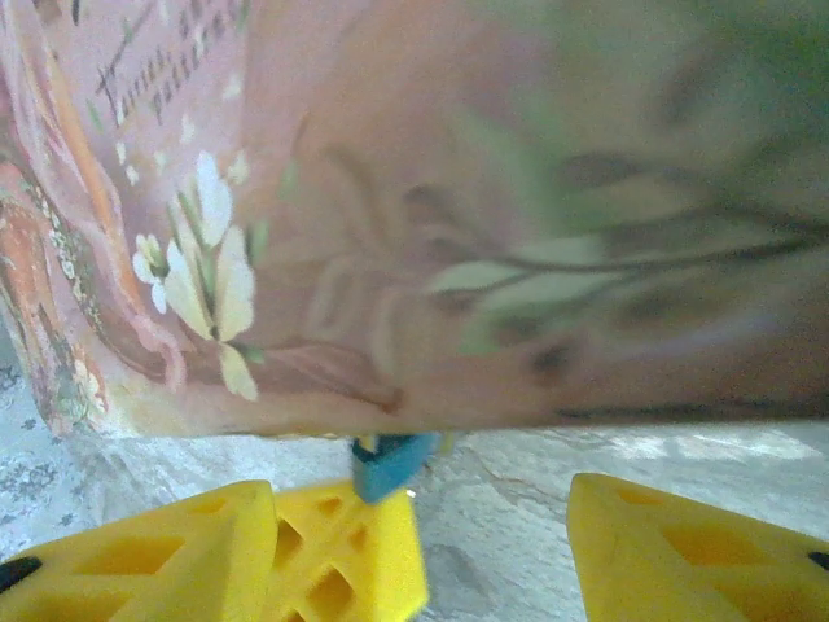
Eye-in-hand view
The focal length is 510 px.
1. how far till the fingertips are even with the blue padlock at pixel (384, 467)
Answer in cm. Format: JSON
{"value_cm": 2.6}
